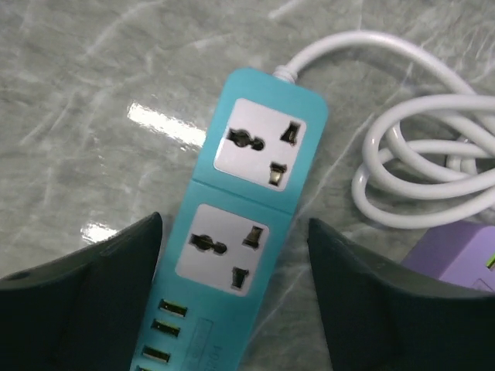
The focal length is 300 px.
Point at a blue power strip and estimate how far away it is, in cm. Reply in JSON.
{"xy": [234, 218], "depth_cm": 13.1}
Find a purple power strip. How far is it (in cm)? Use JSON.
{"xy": [454, 253], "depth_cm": 14.1}
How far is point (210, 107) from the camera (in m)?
0.164
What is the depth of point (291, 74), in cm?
15.4
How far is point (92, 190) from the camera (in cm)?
16.0
